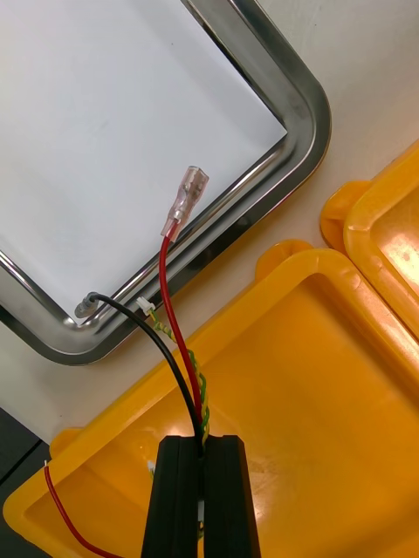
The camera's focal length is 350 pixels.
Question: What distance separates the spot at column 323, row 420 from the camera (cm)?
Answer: 29.8 cm.

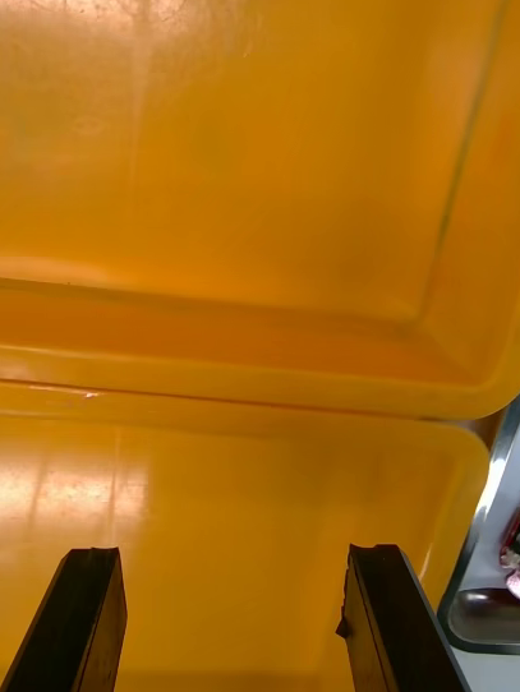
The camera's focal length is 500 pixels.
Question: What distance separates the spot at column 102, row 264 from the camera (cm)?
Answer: 23.6 cm.

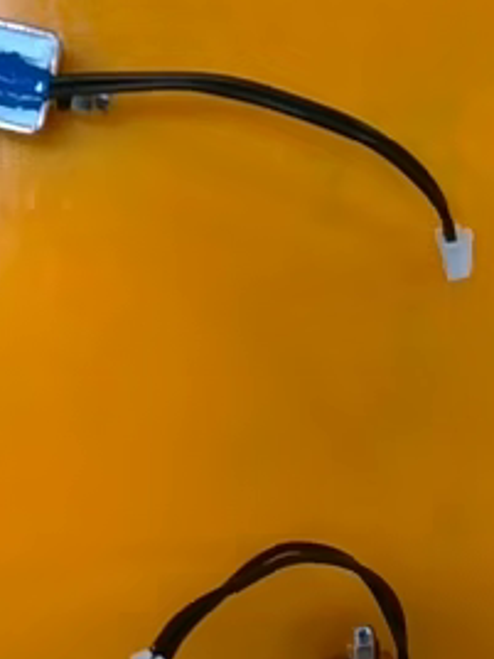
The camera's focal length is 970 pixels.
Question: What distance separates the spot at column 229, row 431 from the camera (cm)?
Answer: 16.9 cm.

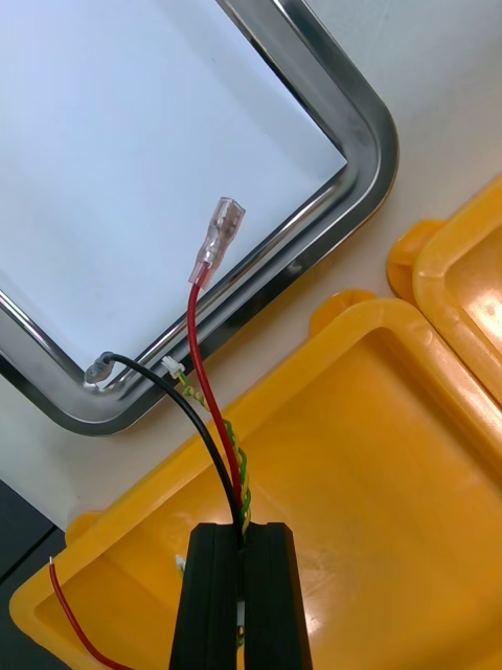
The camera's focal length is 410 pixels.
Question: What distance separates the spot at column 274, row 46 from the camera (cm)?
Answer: 21.5 cm.

